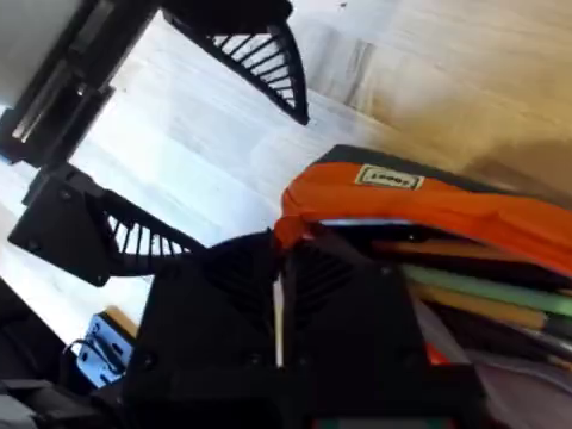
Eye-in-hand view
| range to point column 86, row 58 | 19 cm. |
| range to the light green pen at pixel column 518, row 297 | 25 cm. |
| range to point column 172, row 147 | 40 cm. |
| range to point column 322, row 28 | 33 cm. |
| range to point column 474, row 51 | 29 cm. |
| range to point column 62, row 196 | 22 cm. |
